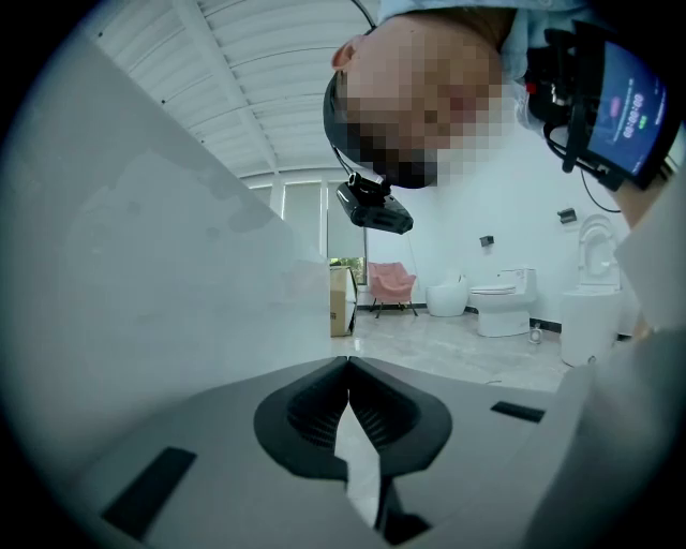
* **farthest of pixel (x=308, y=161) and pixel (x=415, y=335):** pixel (x=308, y=161)
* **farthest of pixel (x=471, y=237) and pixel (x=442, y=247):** pixel (x=442, y=247)
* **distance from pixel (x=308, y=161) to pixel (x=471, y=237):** 3.33 meters
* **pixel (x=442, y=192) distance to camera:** 2.93 meters
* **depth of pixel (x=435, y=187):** 3.00 meters
